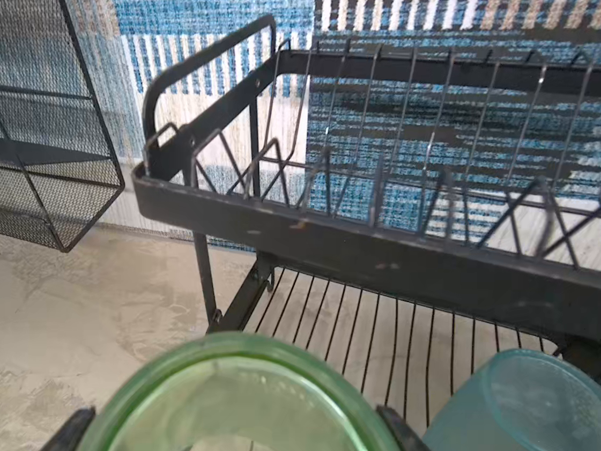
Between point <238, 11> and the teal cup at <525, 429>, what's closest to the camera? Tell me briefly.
That's the teal cup at <525, 429>.
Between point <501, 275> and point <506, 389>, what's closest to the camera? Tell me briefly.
That's point <501, 275>.
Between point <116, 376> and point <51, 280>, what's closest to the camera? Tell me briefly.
That's point <116, 376>.
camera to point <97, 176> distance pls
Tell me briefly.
About 0.438 meters from the camera.
